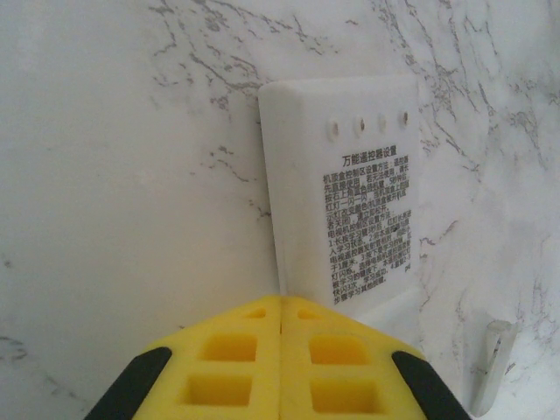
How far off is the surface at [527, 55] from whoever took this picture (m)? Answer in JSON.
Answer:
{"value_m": 0.166}
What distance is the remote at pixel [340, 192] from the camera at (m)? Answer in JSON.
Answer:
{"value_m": 0.084}
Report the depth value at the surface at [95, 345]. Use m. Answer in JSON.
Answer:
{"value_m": 0.075}
